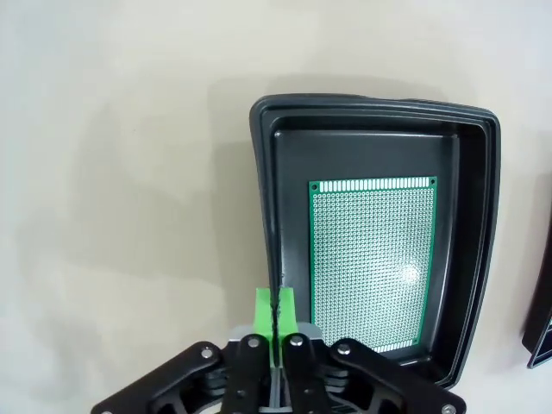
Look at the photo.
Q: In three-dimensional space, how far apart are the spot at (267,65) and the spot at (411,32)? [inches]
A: 3.6
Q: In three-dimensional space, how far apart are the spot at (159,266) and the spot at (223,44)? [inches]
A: 5.0
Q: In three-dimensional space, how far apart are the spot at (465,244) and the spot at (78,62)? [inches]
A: 10.0
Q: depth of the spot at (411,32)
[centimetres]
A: 15.2
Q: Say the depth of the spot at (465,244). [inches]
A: 6.5
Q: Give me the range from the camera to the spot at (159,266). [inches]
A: 6.6
